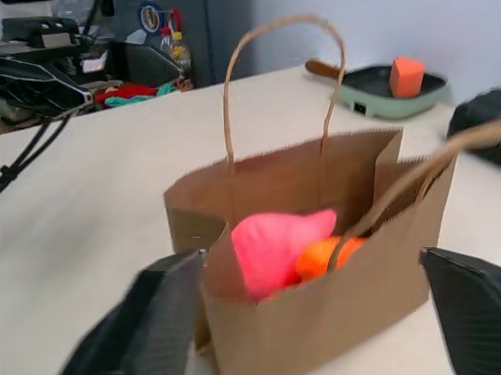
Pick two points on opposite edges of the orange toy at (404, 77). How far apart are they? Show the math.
True span ≈ 6.3 cm
Edges: (390, 75), (421, 81)
Apparent span = sqrt((421 - 390)^2 + (81 - 75)^2) = 32 px
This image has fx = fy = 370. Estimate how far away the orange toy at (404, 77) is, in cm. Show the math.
Depth = focal length * true span / apparent span = 370 * 6.3 / 32 = 72.8 cm
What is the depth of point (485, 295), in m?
0.071
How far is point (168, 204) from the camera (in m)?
0.230
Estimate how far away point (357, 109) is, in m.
0.725
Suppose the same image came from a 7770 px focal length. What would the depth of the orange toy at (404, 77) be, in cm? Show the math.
Depth = focal length * true span / apparent span = 7770 * 6.3 / 32 = 1529.7 cm
